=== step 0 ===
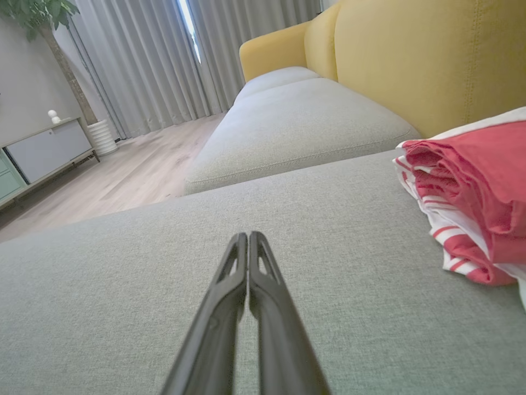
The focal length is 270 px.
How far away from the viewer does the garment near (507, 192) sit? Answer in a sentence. That's 15.9 cm.
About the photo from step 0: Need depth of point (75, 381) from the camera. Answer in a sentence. Its depth is about 17.8 cm.
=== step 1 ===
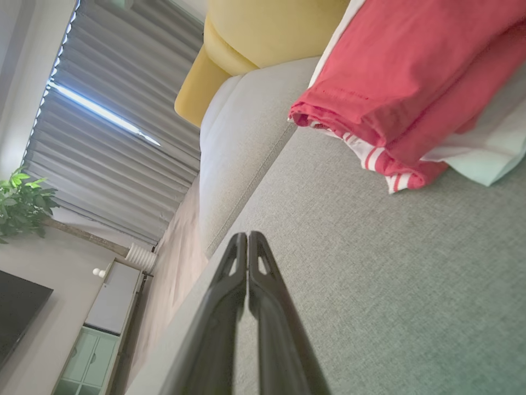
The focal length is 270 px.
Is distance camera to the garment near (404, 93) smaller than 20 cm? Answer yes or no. Yes
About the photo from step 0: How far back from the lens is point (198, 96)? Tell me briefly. Looks like 361.1 cm.
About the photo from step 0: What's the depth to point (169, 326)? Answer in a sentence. Point (169, 326) sits about 20.3 cm away.
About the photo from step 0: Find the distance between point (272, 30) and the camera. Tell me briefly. Looks like 327.1 cm.
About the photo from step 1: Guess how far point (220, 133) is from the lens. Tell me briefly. 111.8 cm.
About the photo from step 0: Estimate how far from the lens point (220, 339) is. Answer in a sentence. I'd say 6.2 cm.
